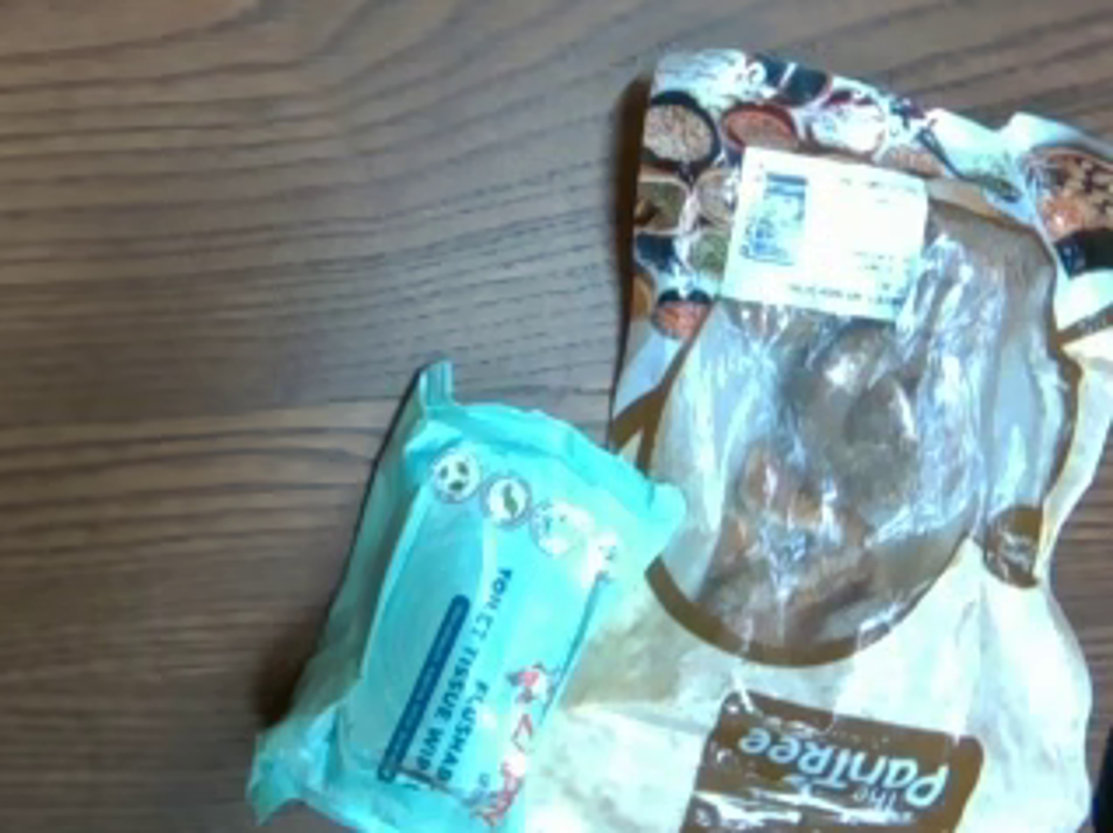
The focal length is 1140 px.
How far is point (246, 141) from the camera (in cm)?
32.2
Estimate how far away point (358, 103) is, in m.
0.324
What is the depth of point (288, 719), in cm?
29.1
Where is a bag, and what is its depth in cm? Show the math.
Location: (512, 530)
Edges: (341, 586), (558, 684)
Apparent size = √((558 − 341)² + (684 − 586)²) = 238 px
Physical size ≈ 6.1 cm
Depth = focal length × physical size ÷ apparent size = 1140 × 6.1 ÷ 238 = 29.2 cm
